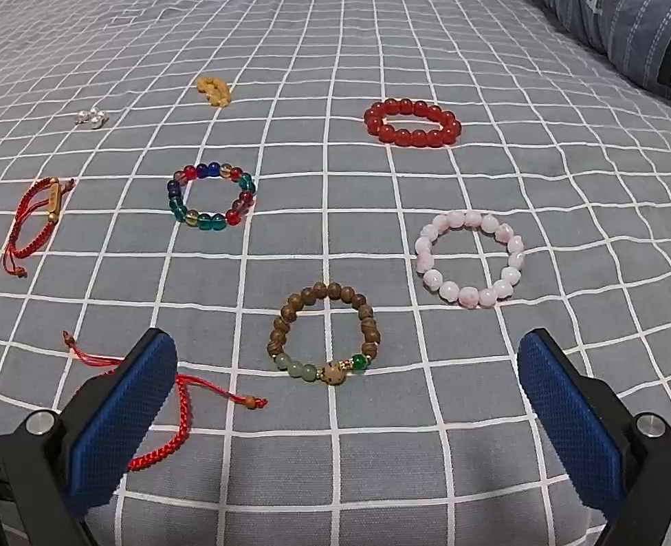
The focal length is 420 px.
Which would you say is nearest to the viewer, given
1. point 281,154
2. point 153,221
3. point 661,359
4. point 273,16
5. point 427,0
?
point 661,359

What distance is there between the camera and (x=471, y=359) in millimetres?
212

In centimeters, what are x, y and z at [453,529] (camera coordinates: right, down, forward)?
(4.9, 11.3, 15.5)

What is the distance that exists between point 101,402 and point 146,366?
0.061 ft

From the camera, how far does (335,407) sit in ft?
0.649

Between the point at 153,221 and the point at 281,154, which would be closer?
the point at 153,221

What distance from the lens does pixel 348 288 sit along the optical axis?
236 mm

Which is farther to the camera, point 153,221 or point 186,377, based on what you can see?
point 153,221

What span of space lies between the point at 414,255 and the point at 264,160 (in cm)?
13.5

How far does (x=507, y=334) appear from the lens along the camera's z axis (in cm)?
22.1

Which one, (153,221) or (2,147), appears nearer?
(153,221)

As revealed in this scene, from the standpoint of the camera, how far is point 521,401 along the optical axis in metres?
0.194

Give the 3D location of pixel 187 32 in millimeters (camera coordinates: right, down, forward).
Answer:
(-213, -329, 497)

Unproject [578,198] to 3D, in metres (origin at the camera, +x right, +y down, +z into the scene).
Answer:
(0.185, -0.052, 0.281)

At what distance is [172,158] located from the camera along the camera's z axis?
0.307 m

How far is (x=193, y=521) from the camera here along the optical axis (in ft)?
0.514

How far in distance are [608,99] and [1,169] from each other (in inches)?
25.15

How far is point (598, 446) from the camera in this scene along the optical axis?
0.067m

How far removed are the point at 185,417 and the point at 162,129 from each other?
0.835 ft

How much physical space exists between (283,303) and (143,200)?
133mm

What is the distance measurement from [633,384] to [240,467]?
21.1cm

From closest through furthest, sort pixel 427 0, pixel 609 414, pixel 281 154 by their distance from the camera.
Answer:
pixel 609 414
pixel 281 154
pixel 427 0

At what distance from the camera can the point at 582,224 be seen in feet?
0.872
